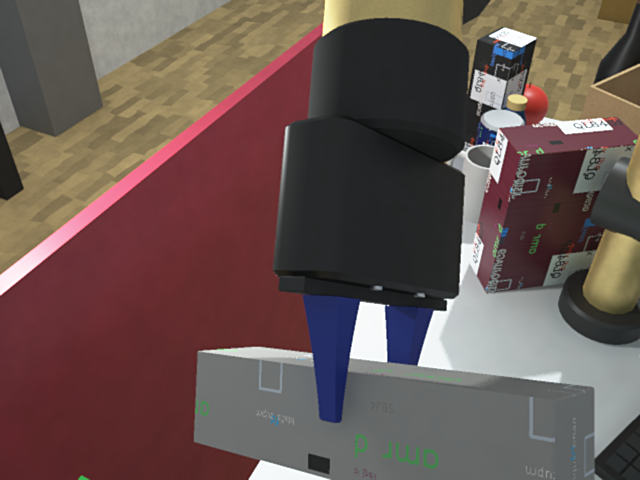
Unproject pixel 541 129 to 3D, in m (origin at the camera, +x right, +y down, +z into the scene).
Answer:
(0.265, -0.132, 0.773)

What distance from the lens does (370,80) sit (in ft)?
0.868

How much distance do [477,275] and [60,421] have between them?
1.826 ft

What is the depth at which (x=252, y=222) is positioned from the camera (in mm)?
1008

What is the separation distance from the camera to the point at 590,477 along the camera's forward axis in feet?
0.769

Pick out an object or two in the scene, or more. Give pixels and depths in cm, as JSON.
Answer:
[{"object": "box", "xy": [394, 420], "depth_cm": 24.7}]

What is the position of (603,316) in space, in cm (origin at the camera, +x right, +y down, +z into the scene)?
(34.8, 9.4, 79.4)

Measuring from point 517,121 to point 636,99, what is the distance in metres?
0.174

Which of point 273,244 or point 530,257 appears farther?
point 273,244

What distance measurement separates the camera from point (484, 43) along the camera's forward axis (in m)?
1.023

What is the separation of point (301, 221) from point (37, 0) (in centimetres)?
270.0

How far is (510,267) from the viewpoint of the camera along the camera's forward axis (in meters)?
0.846

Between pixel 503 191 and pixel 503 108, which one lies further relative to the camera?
pixel 503 108

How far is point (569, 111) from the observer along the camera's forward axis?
10.038 ft

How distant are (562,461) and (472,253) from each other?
70.4 centimetres

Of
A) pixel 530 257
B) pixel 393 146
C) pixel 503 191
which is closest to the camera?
pixel 393 146

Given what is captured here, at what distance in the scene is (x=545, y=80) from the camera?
10.834 feet

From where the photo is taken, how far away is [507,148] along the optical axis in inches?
29.87
